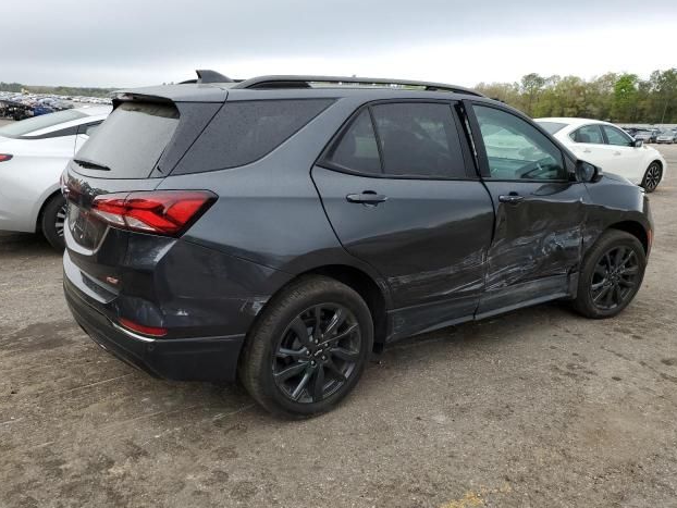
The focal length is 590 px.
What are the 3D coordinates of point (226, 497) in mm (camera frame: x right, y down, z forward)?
(-479, 1047, 2515)

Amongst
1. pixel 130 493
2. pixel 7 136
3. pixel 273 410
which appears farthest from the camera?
pixel 7 136

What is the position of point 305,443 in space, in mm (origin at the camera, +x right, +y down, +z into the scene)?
(-166, 948, 2932)

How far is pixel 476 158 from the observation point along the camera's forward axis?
3.65m

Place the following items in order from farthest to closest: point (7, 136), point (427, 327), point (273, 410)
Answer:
point (7, 136) > point (427, 327) > point (273, 410)

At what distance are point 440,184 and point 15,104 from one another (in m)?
37.3

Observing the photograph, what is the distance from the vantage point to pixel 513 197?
3.76 metres

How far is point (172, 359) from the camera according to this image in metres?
2.70

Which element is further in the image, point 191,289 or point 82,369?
point 82,369

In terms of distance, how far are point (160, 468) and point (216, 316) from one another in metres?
0.75

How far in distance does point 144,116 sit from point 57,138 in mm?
3777

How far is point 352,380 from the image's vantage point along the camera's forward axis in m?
3.26

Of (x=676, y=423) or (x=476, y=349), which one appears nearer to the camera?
(x=676, y=423)

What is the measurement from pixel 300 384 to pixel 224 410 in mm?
494

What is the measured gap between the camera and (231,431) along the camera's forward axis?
9.91ft

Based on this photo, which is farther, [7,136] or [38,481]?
[7,136]

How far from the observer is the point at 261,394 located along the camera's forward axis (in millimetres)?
2930

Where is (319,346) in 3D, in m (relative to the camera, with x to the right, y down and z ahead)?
(-0.10, 0.49, 3.07)

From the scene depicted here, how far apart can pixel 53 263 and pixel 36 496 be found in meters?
3.95

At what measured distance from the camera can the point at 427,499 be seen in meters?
2.53

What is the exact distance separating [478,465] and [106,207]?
211 centimetres

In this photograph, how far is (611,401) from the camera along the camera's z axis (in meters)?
3.39

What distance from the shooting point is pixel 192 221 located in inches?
102
